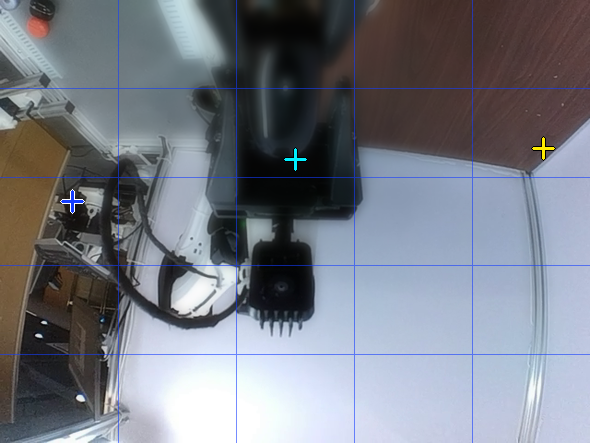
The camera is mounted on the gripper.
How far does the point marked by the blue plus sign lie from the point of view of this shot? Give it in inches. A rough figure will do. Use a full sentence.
The depth of the point marked by the blue plus sign is 129 inches.
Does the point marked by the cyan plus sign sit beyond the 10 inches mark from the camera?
no
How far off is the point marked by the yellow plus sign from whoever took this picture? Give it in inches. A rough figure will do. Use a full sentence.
From the look of it, the point marked by the yellow plus sign is 22 inches from the camera.
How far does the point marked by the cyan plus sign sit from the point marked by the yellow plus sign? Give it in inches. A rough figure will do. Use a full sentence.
The real-world distance between the point marked by the yellow plus sign and the point marked by the cyan plus sign is approximately 28 inches.
